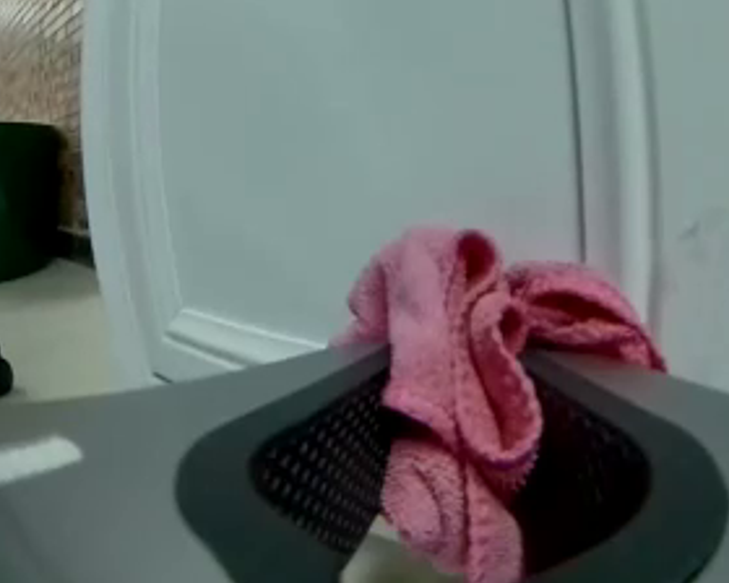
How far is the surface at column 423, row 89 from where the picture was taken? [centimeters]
11
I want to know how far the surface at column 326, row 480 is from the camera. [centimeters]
9
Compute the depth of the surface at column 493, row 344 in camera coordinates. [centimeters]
9
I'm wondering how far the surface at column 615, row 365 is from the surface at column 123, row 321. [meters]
0.27
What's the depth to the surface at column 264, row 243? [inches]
6
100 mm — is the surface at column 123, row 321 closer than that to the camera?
No.
